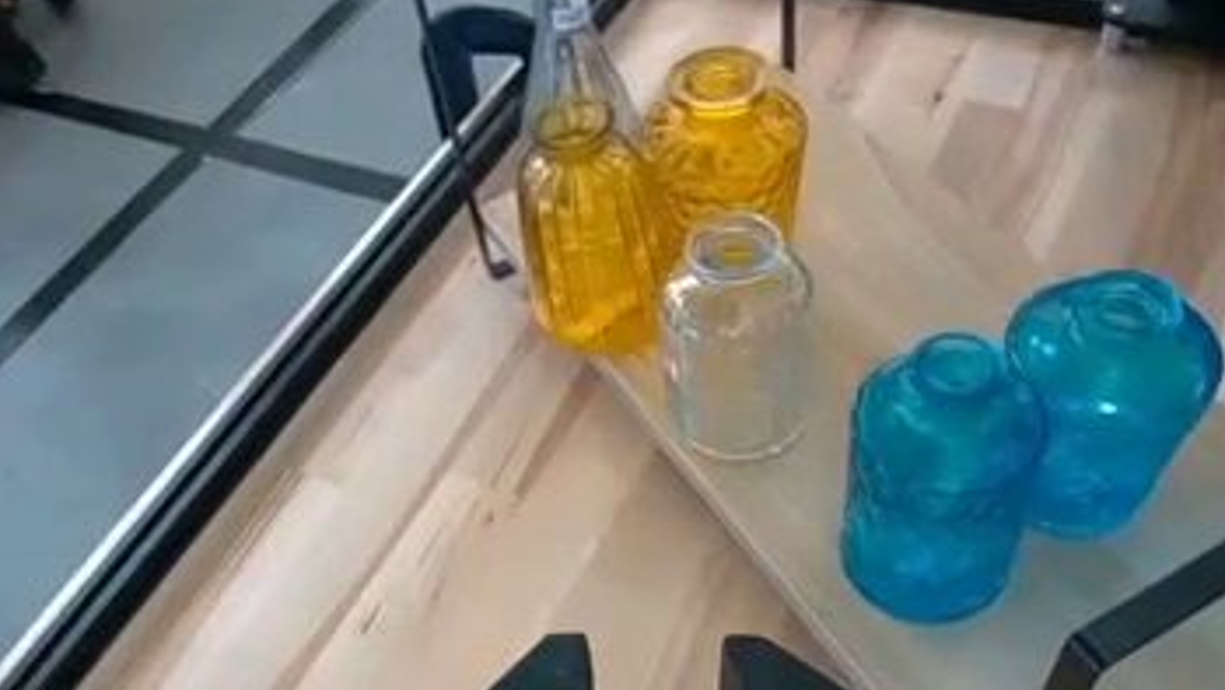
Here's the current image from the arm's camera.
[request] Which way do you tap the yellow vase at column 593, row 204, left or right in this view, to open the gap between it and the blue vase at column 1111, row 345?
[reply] left
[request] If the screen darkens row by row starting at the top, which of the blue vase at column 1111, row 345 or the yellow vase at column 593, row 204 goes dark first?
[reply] the yellow vase
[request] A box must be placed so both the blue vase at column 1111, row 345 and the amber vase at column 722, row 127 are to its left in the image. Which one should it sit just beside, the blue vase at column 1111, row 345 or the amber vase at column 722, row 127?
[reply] the blue vase
